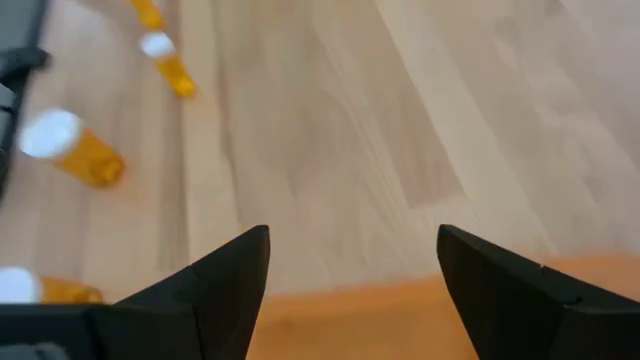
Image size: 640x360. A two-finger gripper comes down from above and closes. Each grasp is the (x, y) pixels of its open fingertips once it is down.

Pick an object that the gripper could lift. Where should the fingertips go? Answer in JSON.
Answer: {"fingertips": [[151, 79], [192, 56]]}

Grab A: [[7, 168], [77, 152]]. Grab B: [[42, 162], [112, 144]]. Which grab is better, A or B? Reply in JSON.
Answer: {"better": "B", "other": "finger_hits_object"}

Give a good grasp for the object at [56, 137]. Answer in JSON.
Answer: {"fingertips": [[48, 181], [105, 124]]}

